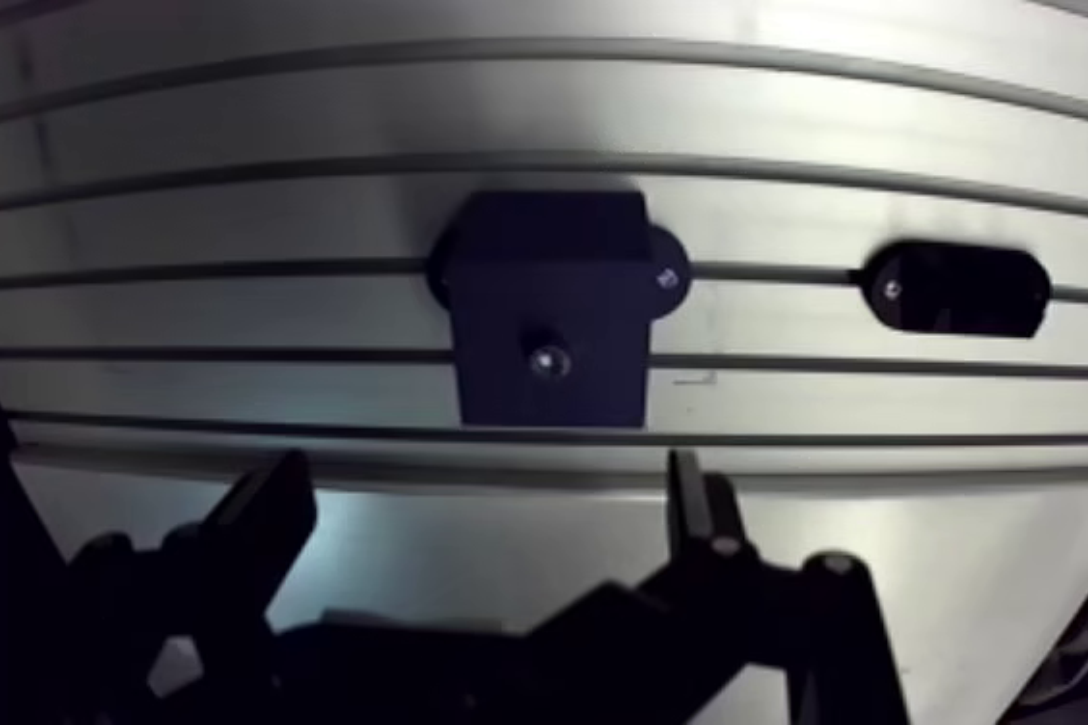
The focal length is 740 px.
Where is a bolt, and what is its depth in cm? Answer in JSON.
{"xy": [550, 359], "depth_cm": 27.4}
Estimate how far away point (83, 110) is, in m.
0.27
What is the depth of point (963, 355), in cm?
36.2
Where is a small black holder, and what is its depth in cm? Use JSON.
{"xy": [554, 270], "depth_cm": 25.8}
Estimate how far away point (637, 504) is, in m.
0.40
